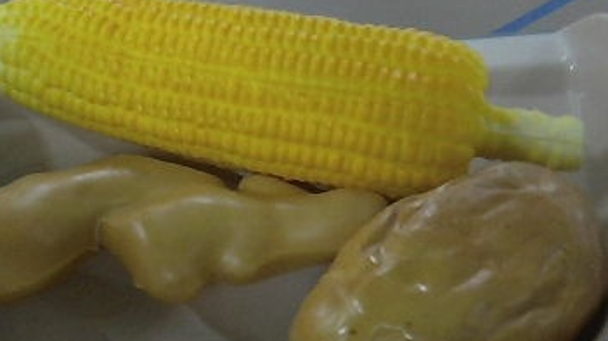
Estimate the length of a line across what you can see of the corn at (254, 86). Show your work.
True size ≈ 4.7 cm
Endpoints: (243, 170), (266, 9)
Size in the image = √((266 − 243)² + (170 − 9)²) = 163 px
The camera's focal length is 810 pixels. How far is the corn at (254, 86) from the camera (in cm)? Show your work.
Depth = focal length × true size ÷ size in the image = 810 × 4.7 ÷ 163 = 23.4 cm
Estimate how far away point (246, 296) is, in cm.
22.5
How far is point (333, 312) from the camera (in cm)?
18.7
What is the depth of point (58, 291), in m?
0.229
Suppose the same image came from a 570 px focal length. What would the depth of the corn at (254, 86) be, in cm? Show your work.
Depth = focal length × true size ÷ size in the image = 570 × 4.7 ÷ 163 = 16.4 cm
